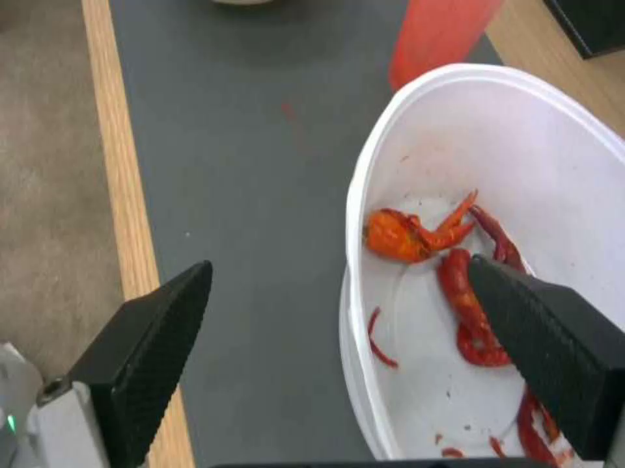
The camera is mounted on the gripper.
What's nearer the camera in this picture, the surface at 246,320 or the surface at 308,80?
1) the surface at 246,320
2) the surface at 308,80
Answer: 1
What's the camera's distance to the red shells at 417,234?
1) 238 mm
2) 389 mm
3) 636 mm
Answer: 1
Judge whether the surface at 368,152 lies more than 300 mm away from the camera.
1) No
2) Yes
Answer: 1
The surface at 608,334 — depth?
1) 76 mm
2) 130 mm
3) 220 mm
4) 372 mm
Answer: 1
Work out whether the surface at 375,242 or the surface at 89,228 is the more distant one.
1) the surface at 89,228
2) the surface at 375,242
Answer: 1
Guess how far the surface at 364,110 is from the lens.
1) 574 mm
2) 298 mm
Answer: 2
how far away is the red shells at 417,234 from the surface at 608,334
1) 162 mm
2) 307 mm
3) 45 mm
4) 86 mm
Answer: 1
